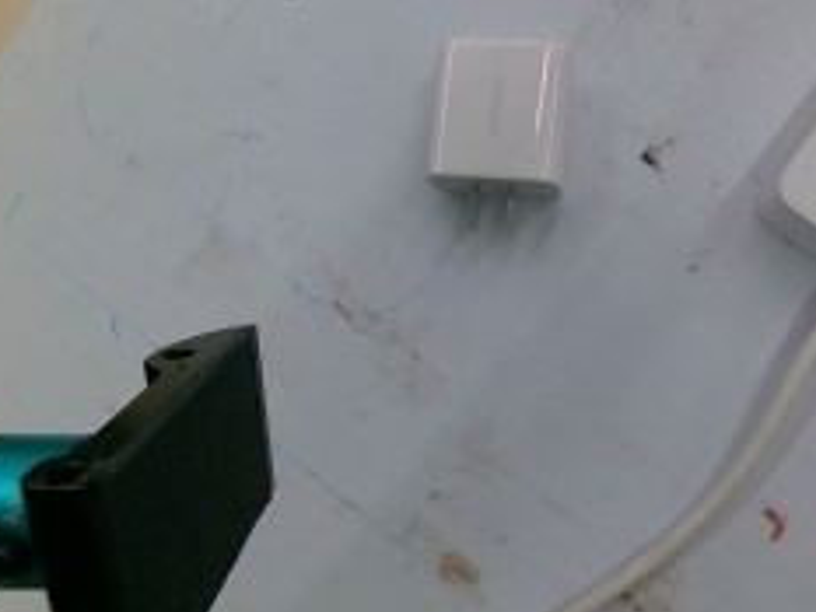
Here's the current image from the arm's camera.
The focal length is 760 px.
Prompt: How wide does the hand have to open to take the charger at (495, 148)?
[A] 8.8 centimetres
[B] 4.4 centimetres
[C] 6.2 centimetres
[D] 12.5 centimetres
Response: [B] 4.4 centimetres

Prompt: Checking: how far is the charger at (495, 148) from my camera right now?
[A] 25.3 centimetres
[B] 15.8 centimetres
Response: [A] 25.3 centimetres

